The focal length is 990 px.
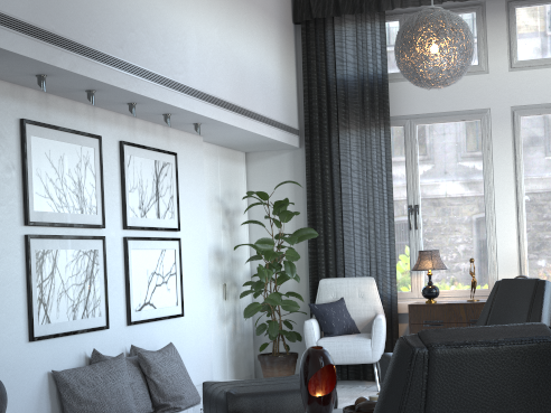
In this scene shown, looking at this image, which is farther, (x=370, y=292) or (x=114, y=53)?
(x=370, y=292)

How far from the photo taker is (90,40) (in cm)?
483

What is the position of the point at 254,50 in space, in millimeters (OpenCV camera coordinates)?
(-145, -1108, 7151)

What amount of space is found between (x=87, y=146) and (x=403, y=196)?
3139 millimetres

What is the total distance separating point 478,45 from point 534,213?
1.38 m

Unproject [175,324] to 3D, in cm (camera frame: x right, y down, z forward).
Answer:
(-65, 77, 649)

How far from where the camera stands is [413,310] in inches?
287

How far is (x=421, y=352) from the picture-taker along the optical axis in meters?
1.93

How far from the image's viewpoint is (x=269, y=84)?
743cm

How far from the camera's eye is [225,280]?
7688mm

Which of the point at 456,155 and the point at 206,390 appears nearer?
the point at 206,390

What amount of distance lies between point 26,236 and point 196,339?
2183 millimetres

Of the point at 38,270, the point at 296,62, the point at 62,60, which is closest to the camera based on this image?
the point at 62,60

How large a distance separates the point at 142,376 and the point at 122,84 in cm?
164

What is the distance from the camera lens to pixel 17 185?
4858mm

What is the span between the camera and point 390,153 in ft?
25.5

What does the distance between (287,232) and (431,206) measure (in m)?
1.21

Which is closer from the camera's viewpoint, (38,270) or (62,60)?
(62,60)

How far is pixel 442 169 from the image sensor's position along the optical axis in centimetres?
778

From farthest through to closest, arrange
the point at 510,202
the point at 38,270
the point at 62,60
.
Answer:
the point at 510,202, the point at 38,270, the point at 62,60

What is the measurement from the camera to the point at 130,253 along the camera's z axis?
19.4ft

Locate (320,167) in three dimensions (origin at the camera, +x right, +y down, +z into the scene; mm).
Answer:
(365, -312, 7951)

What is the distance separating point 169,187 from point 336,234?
187cm
